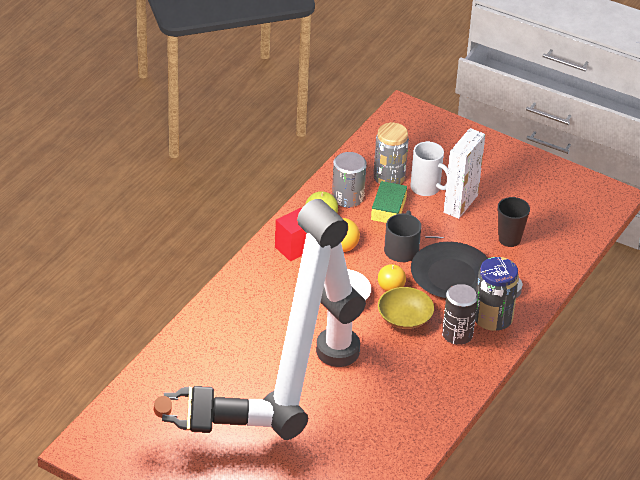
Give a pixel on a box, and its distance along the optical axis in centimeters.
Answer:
(464, 173), 452.4 centimeters

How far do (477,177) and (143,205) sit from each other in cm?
136.5

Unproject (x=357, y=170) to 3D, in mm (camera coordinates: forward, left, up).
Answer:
(4556, -84, 155)

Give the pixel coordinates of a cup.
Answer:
(512, 220)

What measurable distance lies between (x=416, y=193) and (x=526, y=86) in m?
0.82

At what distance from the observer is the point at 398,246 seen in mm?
4470

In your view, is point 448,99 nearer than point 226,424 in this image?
No

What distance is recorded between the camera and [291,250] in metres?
4.47

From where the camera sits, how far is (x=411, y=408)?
418.0 centimetres

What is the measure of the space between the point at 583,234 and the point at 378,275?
50.6 centimetres

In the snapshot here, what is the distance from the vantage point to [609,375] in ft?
17.31

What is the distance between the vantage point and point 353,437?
4.12 m

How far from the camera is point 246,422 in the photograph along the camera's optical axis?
4.02 metres

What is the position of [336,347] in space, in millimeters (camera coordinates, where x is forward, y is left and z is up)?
(4242, -34, -223)

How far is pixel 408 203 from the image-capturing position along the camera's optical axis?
4646mm

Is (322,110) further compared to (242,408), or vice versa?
(322,110)

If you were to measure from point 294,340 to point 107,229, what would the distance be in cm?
171.3

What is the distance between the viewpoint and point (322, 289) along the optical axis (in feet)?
13.14

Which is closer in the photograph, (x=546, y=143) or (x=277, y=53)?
(x=546, y=143)
